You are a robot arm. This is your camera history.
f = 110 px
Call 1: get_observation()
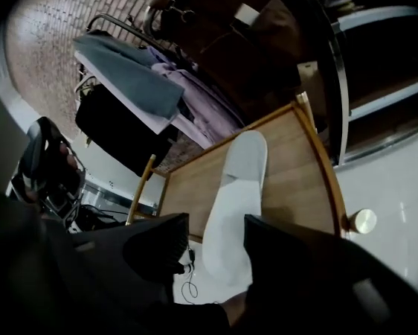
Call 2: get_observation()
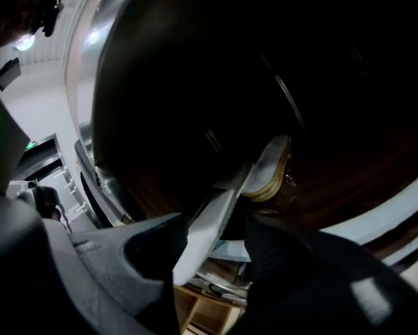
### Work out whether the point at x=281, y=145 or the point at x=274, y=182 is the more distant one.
the point at x=281, y=145

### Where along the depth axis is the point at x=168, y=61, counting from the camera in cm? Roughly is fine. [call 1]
33cm

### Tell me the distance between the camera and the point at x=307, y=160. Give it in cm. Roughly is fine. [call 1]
14cm

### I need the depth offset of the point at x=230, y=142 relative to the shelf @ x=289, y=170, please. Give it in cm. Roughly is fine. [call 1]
17cm

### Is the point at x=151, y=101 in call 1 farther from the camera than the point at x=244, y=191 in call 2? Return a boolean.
true

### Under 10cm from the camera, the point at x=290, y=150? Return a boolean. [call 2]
false

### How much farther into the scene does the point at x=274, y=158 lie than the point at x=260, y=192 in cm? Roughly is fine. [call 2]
4cm

